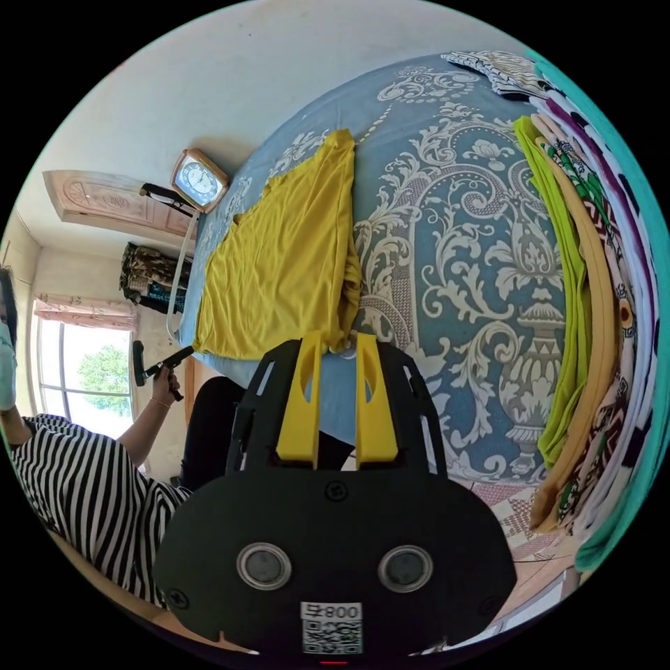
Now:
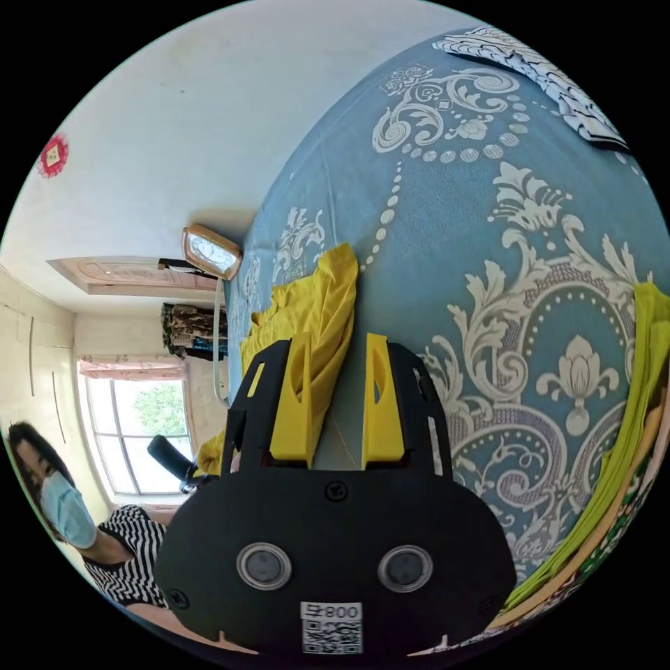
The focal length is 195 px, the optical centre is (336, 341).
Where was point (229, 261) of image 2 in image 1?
[213, 191]
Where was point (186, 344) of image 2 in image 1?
[142, 289]
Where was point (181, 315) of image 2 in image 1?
[143, 256]
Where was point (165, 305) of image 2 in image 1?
[130, 245]
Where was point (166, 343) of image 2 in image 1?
[122, 285]
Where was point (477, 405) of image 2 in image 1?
[430, 171]
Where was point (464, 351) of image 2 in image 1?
[418, 154]
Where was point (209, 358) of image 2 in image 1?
[162, 307]
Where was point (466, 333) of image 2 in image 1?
[419, 147]
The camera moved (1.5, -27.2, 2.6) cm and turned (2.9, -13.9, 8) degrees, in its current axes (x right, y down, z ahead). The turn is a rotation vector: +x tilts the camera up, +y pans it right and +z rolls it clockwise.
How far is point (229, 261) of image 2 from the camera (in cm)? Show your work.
Same point in image 1: (213, 191)
Lens distortion: too large to triangulate
Estimated depth ≈ 100.7 cm
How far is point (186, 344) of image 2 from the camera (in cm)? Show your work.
Same point in image 1: (142, 289)
Lens distortion: too large to triangulate
Estimated depth ≈ 213.8 cm
